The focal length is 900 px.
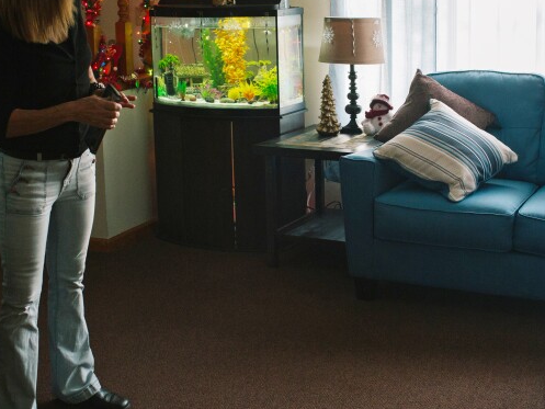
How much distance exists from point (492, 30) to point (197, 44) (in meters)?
1.50

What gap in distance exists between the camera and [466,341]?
3453mm

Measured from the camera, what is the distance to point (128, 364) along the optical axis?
3362 mm

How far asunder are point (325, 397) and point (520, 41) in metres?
2.23

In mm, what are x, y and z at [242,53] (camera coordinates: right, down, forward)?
(-149, -768, 4576)

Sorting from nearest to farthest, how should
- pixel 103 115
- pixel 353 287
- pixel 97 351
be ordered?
pixel 103 115 → pixel 97 351 → pixel 353 287

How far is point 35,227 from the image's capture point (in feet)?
8.47

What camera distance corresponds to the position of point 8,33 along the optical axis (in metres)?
2.52

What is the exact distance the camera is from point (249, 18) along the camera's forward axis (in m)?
4.51

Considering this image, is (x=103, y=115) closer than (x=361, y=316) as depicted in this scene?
Yes

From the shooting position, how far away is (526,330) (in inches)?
139

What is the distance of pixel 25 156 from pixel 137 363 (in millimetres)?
1099

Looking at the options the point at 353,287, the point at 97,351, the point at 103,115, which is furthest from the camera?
the point at 353,287

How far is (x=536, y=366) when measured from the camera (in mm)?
3193

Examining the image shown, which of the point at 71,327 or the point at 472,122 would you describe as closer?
the point at 71,327

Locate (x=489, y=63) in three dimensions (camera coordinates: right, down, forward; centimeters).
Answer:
(109, -71, 445)

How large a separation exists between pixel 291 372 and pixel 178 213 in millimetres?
1779

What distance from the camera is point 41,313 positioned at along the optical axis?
390 centimetres

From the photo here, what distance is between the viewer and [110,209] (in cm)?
480

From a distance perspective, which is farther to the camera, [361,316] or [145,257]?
[145,257]

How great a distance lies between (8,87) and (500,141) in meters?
2.33

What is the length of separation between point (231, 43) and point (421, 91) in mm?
1024

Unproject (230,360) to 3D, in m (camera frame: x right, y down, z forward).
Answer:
(-0.15, 0.58, 3.36)
